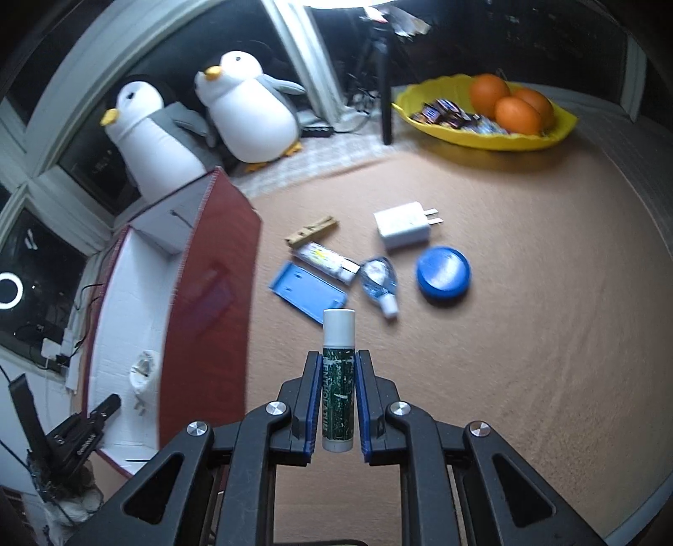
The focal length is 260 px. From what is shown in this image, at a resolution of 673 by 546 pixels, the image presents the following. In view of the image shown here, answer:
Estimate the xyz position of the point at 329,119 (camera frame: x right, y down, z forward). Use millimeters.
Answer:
(-14, -305, 386)

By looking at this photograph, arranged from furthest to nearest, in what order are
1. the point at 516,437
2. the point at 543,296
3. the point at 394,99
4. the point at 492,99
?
the point at 394,99 > the point at 492,99 > the point at 543,296 > the point at 516,437

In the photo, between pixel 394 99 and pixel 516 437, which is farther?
pixel 394 99

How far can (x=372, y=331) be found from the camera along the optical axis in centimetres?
22.3

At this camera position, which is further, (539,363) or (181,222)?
(181,222)

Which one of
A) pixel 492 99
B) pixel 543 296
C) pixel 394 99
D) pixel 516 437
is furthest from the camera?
pixel 394 99

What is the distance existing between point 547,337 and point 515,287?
0.182 ft

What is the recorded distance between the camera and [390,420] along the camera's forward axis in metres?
0.076

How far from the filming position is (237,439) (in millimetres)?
63

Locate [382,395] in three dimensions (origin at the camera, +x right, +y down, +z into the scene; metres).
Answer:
(0.016, 0.037, 0.088)

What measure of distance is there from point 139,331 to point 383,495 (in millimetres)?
356

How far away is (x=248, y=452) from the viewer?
5.8 centimetres

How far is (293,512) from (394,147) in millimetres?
445

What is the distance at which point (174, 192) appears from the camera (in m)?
0.253

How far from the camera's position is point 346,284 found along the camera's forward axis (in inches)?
9.59

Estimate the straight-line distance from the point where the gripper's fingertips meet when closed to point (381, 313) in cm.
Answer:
10.6

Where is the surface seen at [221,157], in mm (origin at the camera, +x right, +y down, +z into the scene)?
(-212, -244, 391)

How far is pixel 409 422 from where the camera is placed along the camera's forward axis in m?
0.071

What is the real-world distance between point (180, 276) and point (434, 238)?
232mm

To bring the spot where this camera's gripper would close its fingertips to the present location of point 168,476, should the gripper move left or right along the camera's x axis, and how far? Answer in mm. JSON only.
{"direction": "left", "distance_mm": 50}

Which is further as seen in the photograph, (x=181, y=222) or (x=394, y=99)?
(x=394, y=99)

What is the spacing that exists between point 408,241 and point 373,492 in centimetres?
22.8

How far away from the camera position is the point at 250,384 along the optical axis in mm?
233

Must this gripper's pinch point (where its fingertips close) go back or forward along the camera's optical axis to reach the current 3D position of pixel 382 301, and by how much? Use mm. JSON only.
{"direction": "forward", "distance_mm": 90}

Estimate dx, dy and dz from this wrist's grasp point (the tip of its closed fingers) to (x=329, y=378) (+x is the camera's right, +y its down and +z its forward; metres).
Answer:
(-0.005, 0.001, -0.021)

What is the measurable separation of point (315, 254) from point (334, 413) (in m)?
0.183

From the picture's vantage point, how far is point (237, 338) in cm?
23.5
